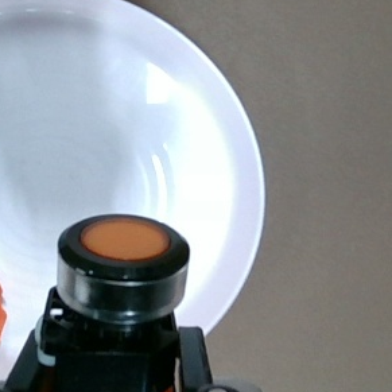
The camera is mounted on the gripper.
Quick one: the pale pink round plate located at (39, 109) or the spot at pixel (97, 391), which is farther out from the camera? The more distant is the pale pink round plate located at (39, 109).
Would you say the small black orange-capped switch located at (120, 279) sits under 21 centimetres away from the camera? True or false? True.
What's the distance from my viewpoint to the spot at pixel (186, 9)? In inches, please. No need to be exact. It's about 8 inches away.
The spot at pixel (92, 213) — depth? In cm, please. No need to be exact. That's 23 centimetres.
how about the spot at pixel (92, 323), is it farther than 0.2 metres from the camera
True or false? False.
